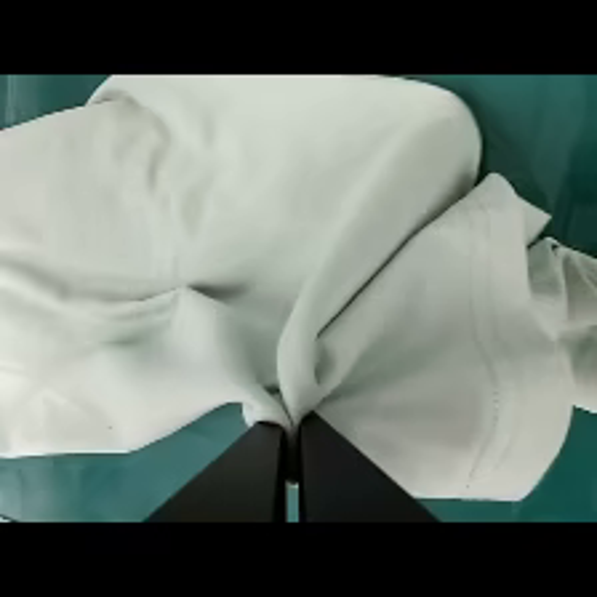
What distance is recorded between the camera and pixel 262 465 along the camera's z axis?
0.13m

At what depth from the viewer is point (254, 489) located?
4.55 inches

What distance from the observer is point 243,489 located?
0.379 ft
